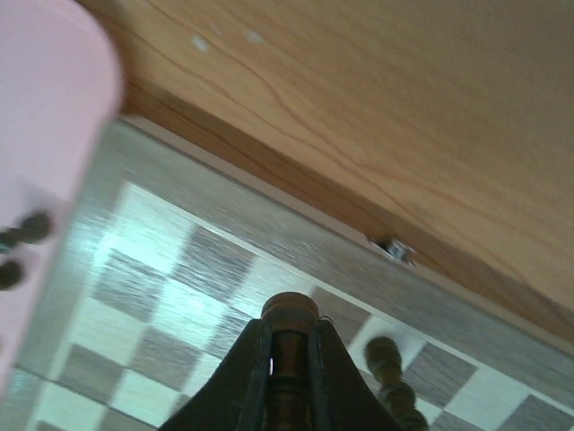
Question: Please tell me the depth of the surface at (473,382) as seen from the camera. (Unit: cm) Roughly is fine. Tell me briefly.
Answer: The distance between the lens and the surface at (473,382) is 17 centimeters.

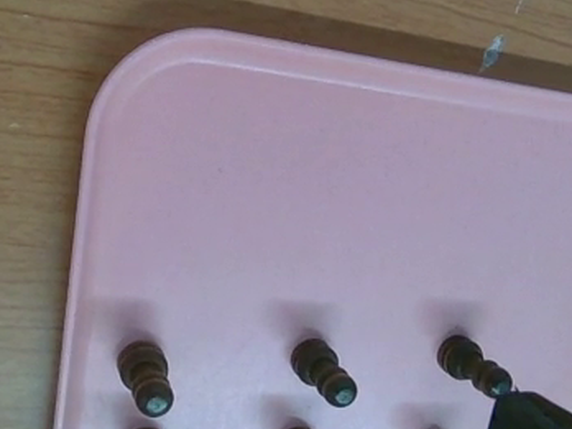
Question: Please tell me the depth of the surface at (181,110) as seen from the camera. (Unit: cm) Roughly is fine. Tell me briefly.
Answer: The distance between the lens and the surface at (181,110) is 19 centimeters.

